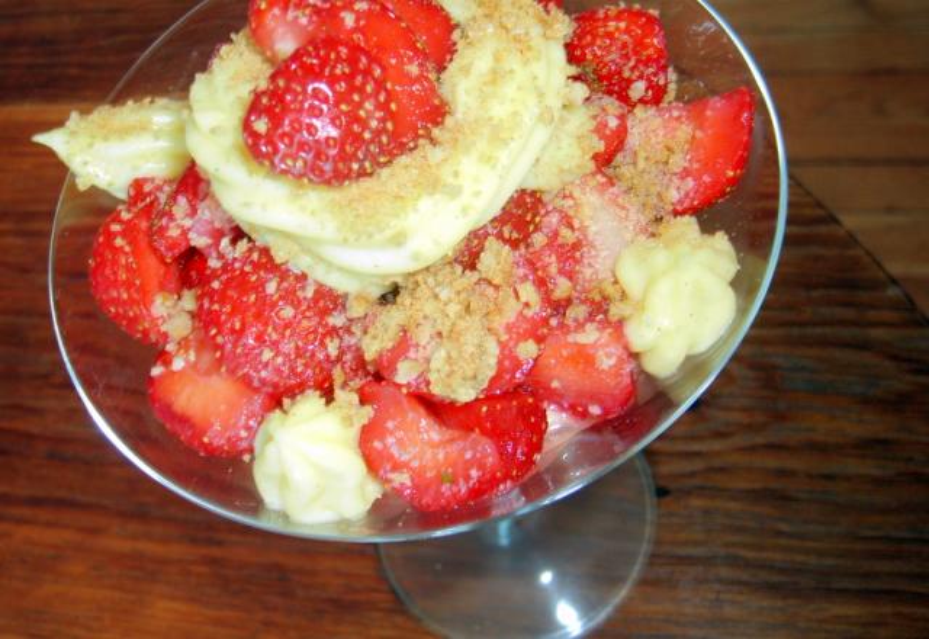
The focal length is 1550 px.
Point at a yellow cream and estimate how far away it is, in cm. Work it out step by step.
Location: (677, 294)
Opposite edges: (658, 376), (694, 218)
Apparent span = √((694 - 658)² + (376 - 218)²) = 162 px
True span ≈ 2.5 cm
Depth = focal length × true span / apparent span = 1550 × 2.5 / 162 = 23.9 cm
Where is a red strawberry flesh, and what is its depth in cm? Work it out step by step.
Location: (134, 266)
Opposite edges: (132, 182), (137, 339)
Apparent span = √((137 - 132)² + (339 - 182)²) = 157 px
True span ≈ 2.6 cm
Depth = focal length × true span / apparent span = 1550 × 2.6 / 157 = 25.7 cm
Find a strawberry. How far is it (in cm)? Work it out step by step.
Location: (450, 446)
Opposite edges: (359, 443), (540, 448)
Apparent span = √((540 - 359)² + (448 - 443)²) = 181 px
True span ≈ 2.8 cm
Depth = focal length × true span / apparent span = 1550 × 2.8 / 181 = 24.0 cm
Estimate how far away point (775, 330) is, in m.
0.322
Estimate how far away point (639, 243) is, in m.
0.247
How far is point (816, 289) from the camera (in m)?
0.322
